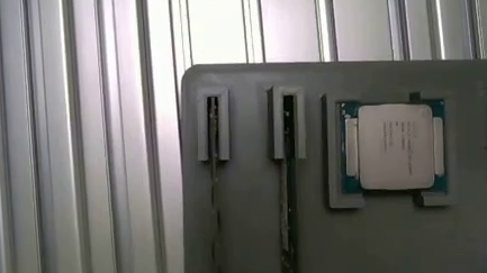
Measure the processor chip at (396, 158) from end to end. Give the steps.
Real size ≈ 4.2 cm
Opposite edges: (396, 105), (396, 189)
Apparent size = 189 − 105 = 84 px
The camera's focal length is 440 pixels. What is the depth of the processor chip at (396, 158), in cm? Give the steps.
Depth = focal length × real size / apparent size = 440 × 4.2 / 84 = 22.0 cm
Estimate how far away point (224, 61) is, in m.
0.24
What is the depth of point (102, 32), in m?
0.24
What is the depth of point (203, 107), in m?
0.21
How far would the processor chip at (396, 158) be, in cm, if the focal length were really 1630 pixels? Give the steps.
Depth = focal length × real size / apparent size = 1630 × 4.2 / 84 = 81.5 cm
